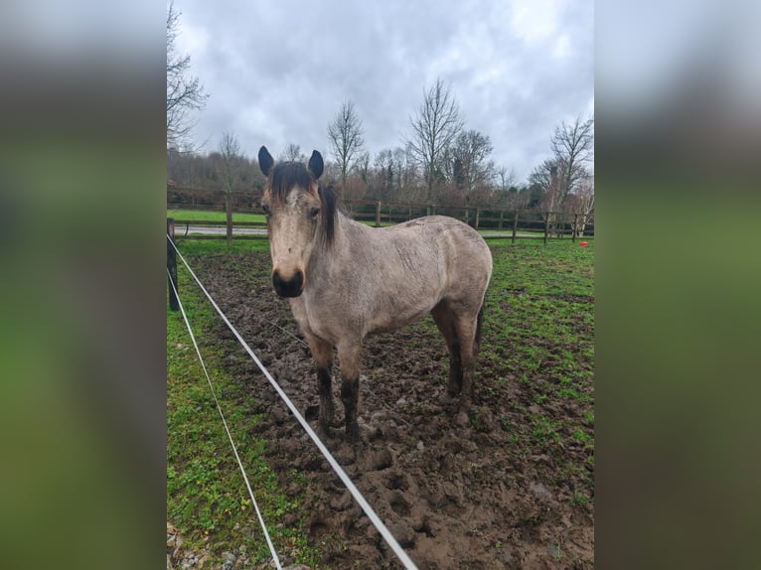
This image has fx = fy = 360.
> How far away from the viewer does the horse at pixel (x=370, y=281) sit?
Somewhere near 1.92 meters.
